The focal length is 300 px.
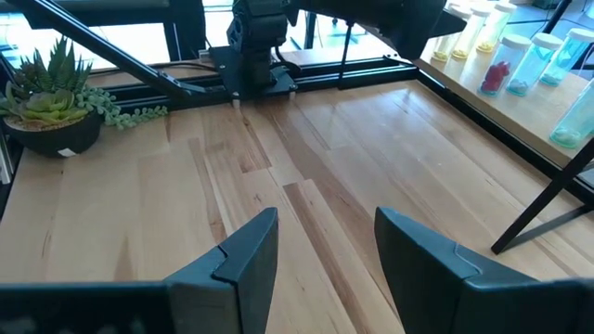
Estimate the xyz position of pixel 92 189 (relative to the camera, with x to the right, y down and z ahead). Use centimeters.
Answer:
(-26.3, 2.9, 37.2)

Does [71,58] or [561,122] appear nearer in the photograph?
[561,122]

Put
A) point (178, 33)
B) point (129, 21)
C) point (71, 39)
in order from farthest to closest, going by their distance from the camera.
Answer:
point (178, 33) > point (129, 21) > point (71, 39)

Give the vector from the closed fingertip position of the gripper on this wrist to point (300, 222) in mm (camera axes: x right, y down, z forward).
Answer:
(-14, 49, 258)

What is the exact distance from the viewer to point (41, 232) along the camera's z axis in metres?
0.323

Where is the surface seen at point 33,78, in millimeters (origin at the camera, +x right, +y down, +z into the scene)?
(-339, -111, 374)

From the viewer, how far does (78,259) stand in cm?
30.6

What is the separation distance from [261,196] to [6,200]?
0.296m

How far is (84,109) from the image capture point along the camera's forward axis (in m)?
0.392

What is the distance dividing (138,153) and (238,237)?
1.348ft

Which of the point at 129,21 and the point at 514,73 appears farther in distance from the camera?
the point at 129,21

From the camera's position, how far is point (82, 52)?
38.5cm

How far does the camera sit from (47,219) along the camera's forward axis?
1.102 ft

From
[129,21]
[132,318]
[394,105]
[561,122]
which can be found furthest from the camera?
[129,21]

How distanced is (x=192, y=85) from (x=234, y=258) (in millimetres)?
505

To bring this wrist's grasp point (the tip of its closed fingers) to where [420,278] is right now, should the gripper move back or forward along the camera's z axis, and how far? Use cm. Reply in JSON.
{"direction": "back", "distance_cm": 3.5}

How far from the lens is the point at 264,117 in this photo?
1.704 ft

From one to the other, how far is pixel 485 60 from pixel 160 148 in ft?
1.571

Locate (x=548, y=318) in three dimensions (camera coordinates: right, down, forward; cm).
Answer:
(3.4, 2.1, 4.1)

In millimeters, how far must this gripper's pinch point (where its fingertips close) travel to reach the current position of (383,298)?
242

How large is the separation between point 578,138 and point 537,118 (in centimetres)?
4.9

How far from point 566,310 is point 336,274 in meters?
0.299

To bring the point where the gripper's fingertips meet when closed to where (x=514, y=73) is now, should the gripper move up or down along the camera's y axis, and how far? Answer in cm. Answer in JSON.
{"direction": "up", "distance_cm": 12.5}

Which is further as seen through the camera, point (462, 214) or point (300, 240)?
point (462, 214)

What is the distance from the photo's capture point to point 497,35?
16.88 inches

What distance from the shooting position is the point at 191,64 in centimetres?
61.9

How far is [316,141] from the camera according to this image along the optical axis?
19.06 inches
